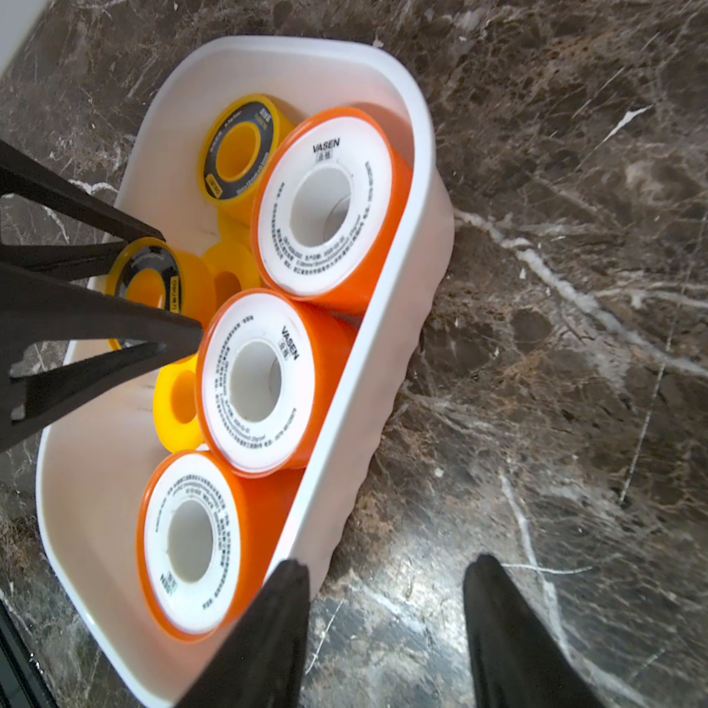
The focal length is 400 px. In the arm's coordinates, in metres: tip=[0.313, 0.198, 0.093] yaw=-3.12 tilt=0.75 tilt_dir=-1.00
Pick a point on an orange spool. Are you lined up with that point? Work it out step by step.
Orange spool: at (212, 517)
Spot straight below the gripper: (473, 509)
Gap right in the picture ≈ -0.096 m
Gap up in the picture ≈ -0.003 m
Picture right, in the arm's axes = (cos(yaw), sin(yaw)) = (cos(-3.12), sin(-3.12)) = (-1.000, -0.022)
Picture up, in the arm's axes = (-sin(yaw), cos(yaw)) = (0.022, -1.000)
Move = gap right × picture right + gap up × picture up = -0.096 × (-1.000, -0.022) + (-0.003) × (0.022, -1.000) = (0.096, 0.005) m
Target = tip + move = (0.313, 0.198) + (0.096, 0.005) = (0.409, 0.203) m
Length of the move = √(0.096² + 0.005²) = 0.096 m
Lined up (within 0.02 m)? 0.096 ≥ 0.02, so no
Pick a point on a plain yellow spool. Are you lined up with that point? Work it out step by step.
Plain yellow spool: at (173, 399)
Spot straight below the gripper: (473, 509)
Gap right in the picture ≈ -0.164 m
Gap up in the picture ≈ 0.044 m
Picture right, in the arm's axes = (cos(yaw), sin(yaw)) = (cos(-3.12), sin(-3.12)) = (-1.000, -0.022)
Picture up, in the arm's axes = (-sin(yaw), cos(yaw)) = (0.022, -1.000)
Move = gap right × picture right + gap up × picture up = -0.164 × (-1.000, -0.022) + 0.044 × (0.022, -1.000) = (0.165, -0.040) m
Target = tip + move = (0.313, 0.198) + (0.165, -0.040) = (0.478, 0.158) m
Length of the move = √(0.165² + (-0.040)²) = 0.170 m
Lined up (within 0.02 m)? 0.170 ≥ 0.02, so no
